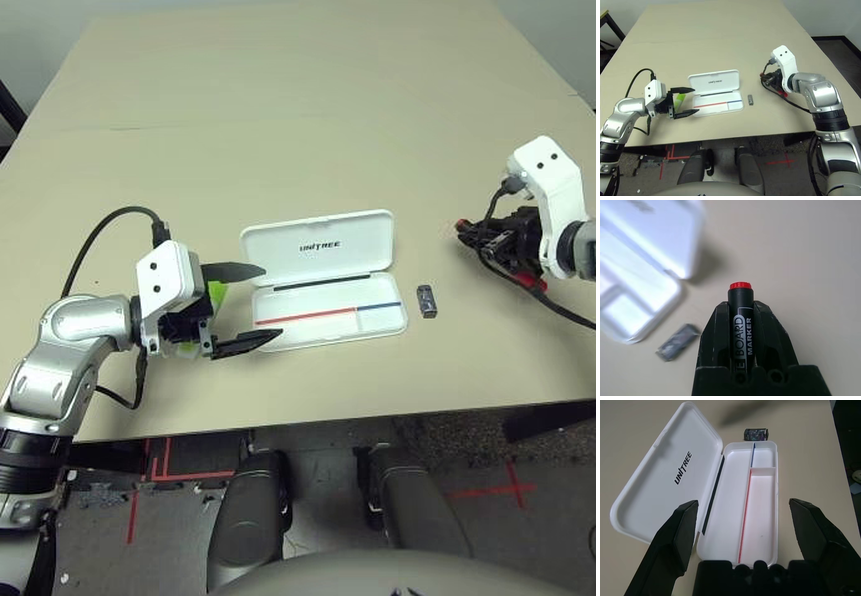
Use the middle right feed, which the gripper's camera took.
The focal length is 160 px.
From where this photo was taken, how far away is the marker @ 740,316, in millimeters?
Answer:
Approximately 107 millimeters.
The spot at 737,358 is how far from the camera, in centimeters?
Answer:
Approximately 9.9 centimeters.
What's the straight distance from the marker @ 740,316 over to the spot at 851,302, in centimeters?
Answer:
Approximately 19.3 centimeters.
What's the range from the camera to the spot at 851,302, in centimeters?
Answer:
Approximately 21.5 centimeters.
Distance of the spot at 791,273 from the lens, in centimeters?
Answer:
Approximately 22.1 centimeters.
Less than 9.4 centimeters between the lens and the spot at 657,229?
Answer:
Nope.
